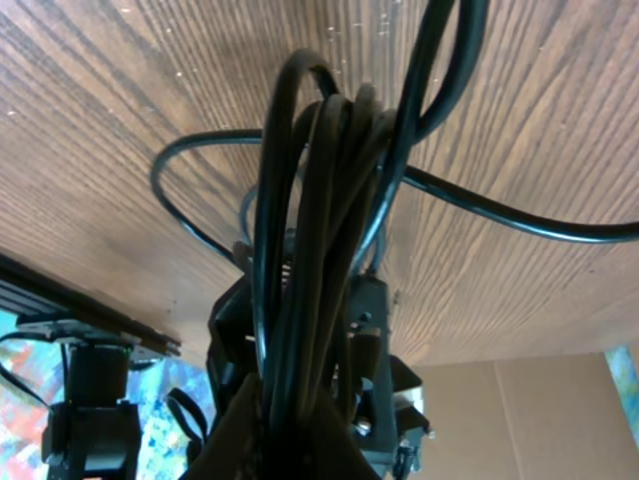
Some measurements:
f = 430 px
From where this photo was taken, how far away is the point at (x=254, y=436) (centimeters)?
Estimated at 6.4 centimeters.
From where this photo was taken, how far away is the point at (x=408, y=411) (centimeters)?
Estimated at 26.1 centimeters.
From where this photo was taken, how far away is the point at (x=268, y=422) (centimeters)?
Estimated at 7.5 centimeters.
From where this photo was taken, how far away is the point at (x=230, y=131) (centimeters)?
Estimated at 21.0 centimeters.
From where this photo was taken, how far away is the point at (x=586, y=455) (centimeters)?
Estimated at 85.0 centimeters.
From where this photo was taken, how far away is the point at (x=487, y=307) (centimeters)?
Estimated at 54.0 centimeters.
